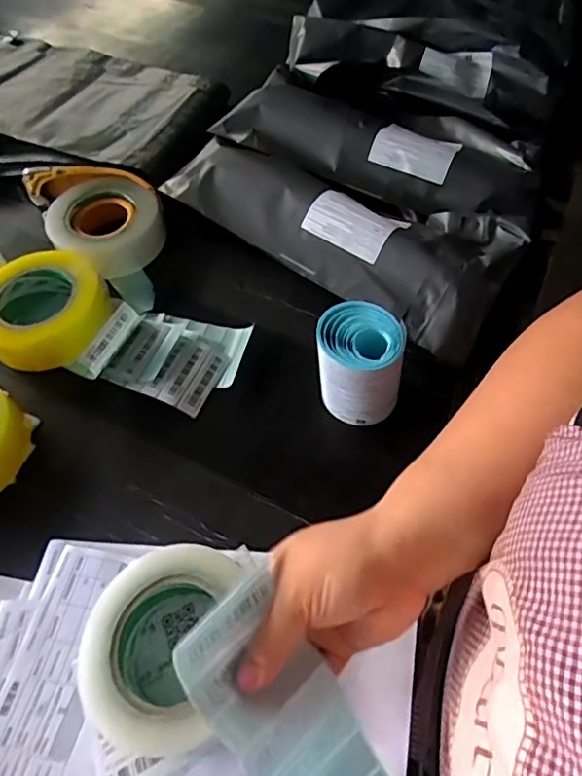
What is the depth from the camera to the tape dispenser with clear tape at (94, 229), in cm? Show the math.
Edges: (24, 173), (161, 250)
Actual span across the line of sight ≈ 19.0 cm
Span in the image = √((161 - 24)² + (250 - 173)²) = 157 px
Focal length ≈ 560 px
Distance from the camera = focal length · actual span / span in the image = 560 · 19.0 / 157 = 67.8 cm
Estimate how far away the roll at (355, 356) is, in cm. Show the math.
Edges: (360, 300), (360, 427)
Actual span across the line of sight ≈ 11.6 cm
Span in the image = 427 - 300 = 127 px
Distance from the camera = focal length · actual span / span in the image = 560 · 11.6 / 127 = 51.1 cm
